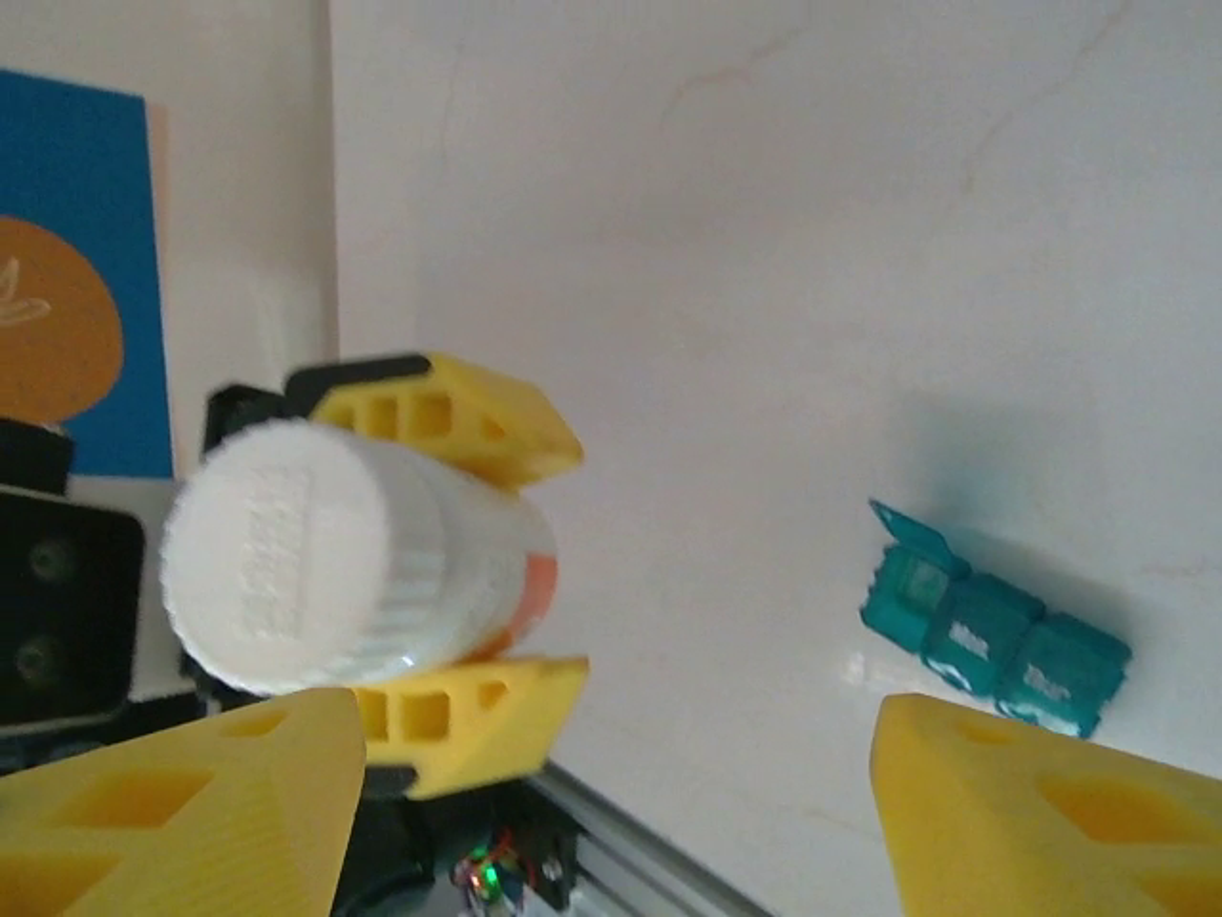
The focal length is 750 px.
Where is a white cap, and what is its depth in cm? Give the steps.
Location: (302, 549)
Endpoints: (164, 561), (444, 550)
Apparent size = √((444 - 164)² + (561 - 550)²) = 280 px
Physical size ≈ 4.2 cm
Distance from the camera = focal length × physical size / apparent size = 750 × 4.2 / 280 = 11.2 cm
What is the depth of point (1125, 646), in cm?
25.1
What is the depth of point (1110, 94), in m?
0.243
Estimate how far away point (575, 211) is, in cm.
43.7
